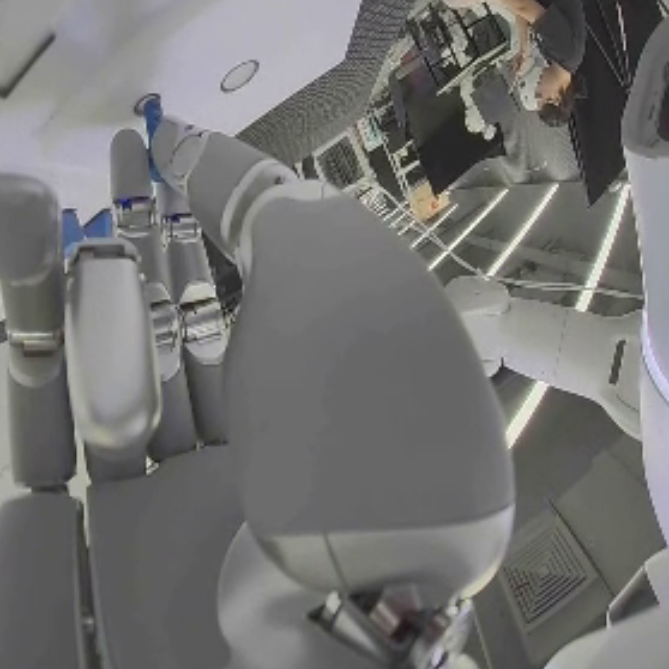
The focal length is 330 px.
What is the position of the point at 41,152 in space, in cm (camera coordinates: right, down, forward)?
(-10.7, -5.0, 7.6)

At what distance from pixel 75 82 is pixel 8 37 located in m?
0.044

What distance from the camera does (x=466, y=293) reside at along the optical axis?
442 millimetres

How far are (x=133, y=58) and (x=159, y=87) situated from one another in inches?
0.96

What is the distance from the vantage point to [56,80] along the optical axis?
5.5cm

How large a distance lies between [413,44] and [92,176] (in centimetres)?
256.1

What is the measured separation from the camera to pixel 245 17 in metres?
0.092

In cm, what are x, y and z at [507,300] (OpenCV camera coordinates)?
(24.6, -2.8, 43.4)

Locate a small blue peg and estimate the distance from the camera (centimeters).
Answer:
[147, 116], 9.7 centimeters

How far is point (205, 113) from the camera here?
0.144 metres

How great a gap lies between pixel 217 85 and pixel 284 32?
3.8 cm

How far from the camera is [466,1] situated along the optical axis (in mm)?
1104

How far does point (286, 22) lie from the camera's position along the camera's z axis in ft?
0.371

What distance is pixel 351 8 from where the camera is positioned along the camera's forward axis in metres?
0.140

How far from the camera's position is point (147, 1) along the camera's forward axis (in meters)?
0.055
